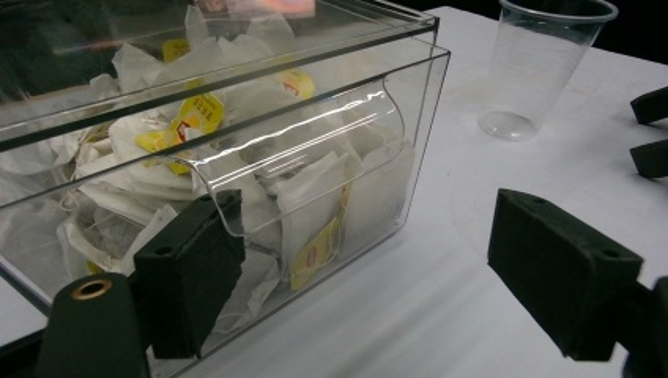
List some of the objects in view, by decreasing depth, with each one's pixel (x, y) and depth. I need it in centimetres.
1. clear plastic cup: [539, 44], 22.3 cm
2. tea bag: [260, 276], 13.9 cm
3. tea bag: [35, 158], 7.5 cm

